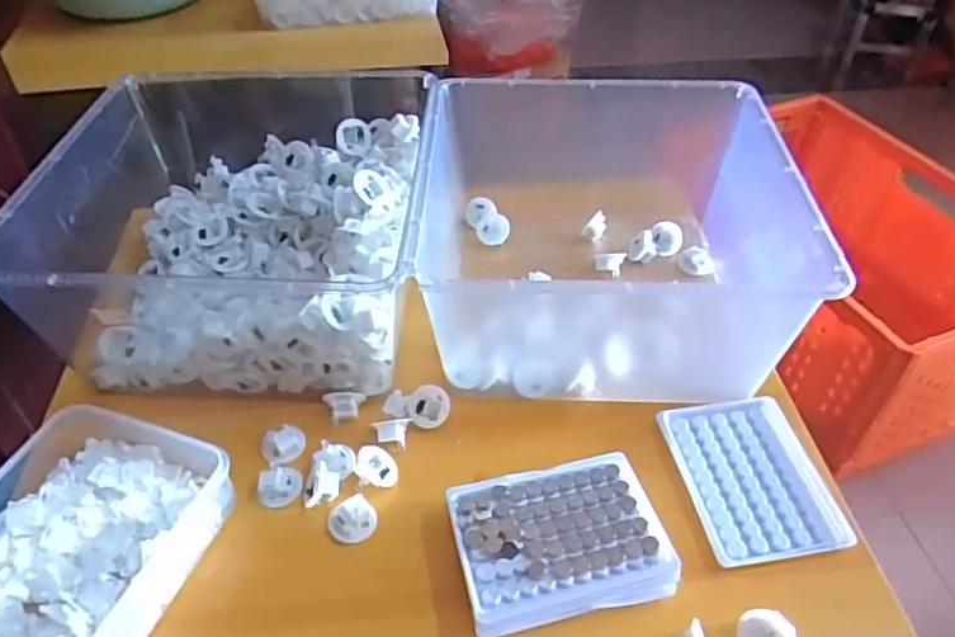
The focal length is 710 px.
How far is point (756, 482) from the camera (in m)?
0.524
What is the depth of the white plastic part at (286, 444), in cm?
54.7
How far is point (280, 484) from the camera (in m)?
0.514
